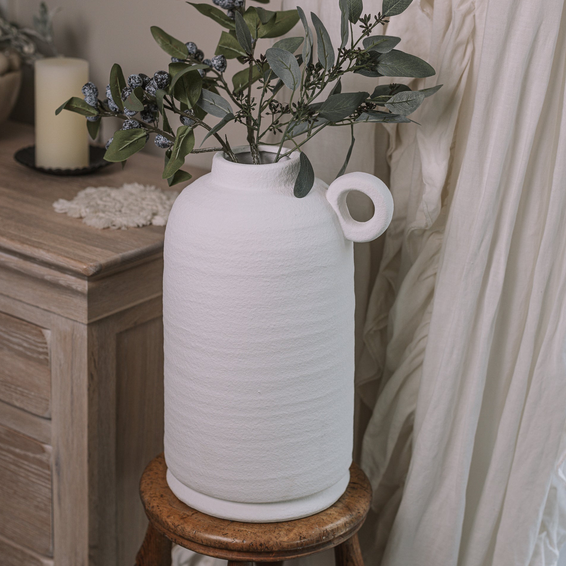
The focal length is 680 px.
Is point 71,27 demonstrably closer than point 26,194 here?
No

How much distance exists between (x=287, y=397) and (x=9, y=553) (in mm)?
723

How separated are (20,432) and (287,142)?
0.61 metres

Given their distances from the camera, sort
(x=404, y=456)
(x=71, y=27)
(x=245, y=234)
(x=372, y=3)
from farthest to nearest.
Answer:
(x=71, y=27), (x=404, y=456), (x=372, y=3), (x=245, y=234)

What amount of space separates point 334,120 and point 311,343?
0.74 ft

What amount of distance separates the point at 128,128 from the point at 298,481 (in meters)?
0.41

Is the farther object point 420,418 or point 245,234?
point 420,418

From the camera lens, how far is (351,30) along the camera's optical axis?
2.33 feet

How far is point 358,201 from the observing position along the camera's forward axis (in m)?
0.91

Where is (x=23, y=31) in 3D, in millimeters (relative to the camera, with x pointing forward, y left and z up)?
(1367, 527, 510)

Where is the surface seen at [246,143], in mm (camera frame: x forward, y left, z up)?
(1231, 67, 254)

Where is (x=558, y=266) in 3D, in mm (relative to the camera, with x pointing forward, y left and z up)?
(799, -324, 19)

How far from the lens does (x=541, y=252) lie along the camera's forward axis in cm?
79

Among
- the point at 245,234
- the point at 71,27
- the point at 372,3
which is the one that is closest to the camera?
the point at 245,234

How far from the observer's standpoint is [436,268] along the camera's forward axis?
0.89 meters

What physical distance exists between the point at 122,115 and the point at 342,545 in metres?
0.57

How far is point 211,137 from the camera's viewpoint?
4.08 feet

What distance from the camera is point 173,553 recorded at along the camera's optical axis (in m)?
1.15

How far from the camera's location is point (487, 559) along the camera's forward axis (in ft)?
3.00

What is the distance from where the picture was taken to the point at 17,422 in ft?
3.44

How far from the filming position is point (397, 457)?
1006 millimetres

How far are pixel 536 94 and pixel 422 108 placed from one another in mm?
132
